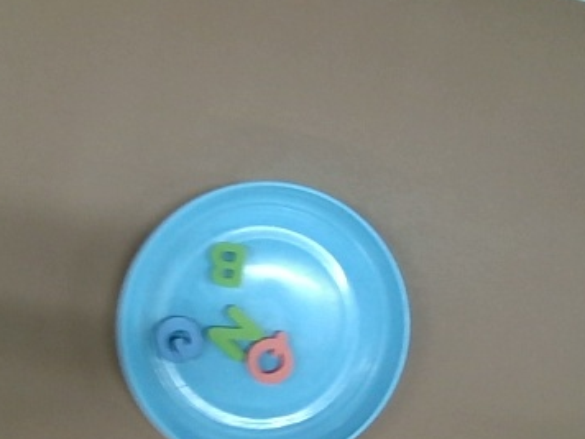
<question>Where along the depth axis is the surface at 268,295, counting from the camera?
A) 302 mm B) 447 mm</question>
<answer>B)</answer>
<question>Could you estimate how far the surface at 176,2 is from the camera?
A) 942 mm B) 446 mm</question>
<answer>B)</answer>
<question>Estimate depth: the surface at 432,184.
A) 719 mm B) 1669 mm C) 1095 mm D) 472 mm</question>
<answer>D)</answer>
